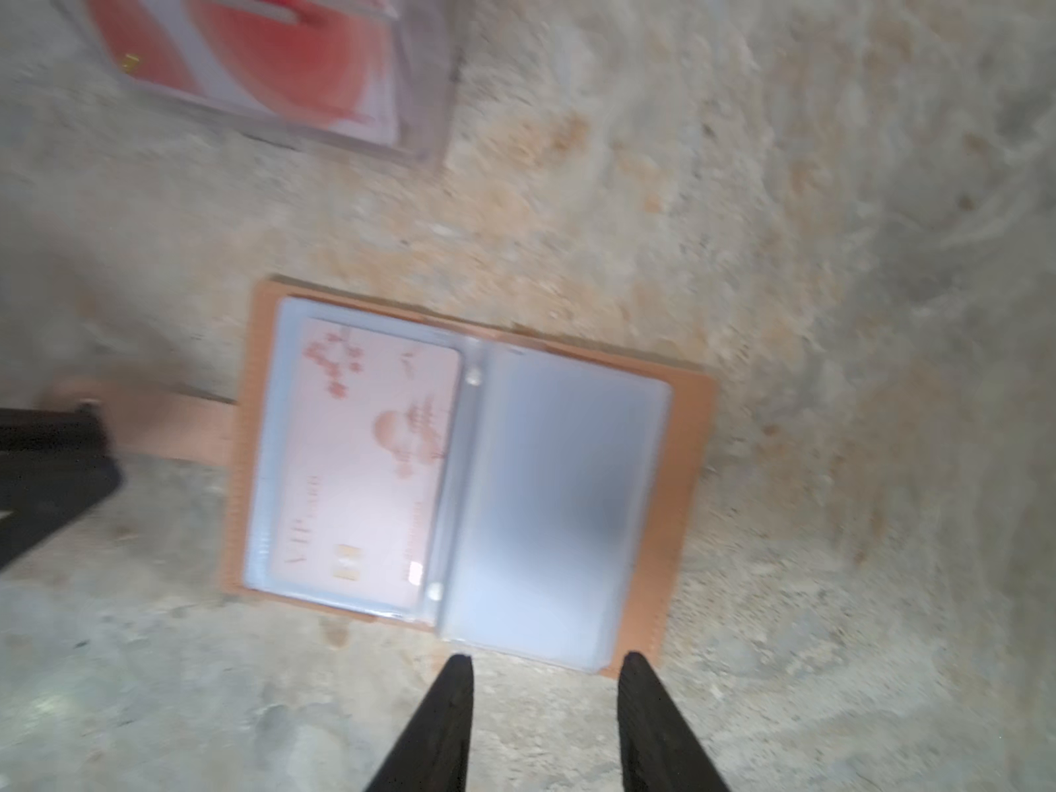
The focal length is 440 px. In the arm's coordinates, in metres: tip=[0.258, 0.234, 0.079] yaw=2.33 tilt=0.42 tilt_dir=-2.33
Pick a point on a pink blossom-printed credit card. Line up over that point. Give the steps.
Pink blossom-printed credit card: at (373, 383)
Going straight down, the gripper lands at: (547, 563)
Offset right in the image ≈ -0.062 m
Offset up in the image ≈ 0.060 m
Image right, in the arm's axes = (cos(yaw), sin(yaw)) = (cos(2.33), sin(2.33)) = (-0.688, 0.725)
Image up, in the arm's axes = (-sin(yaw), cos(yaw)) = (-0.725, -0.688)
Move = offset right × image right + offset up × image up = -0.062 × (-0.688, 0.725) + 0.060 × (-0.725, -0.688) = (-0.001, -0.086) m
Target = tip + move = (0.258, 0.234) + (-0.001, -0.086) = (0.257, 0.148) m
Length of the move = √((-0.001)² + (-0.086)²) = 0.086 m
Lined up before the move (within 0.02 m)? 0.086 ≥ 0.02, so no
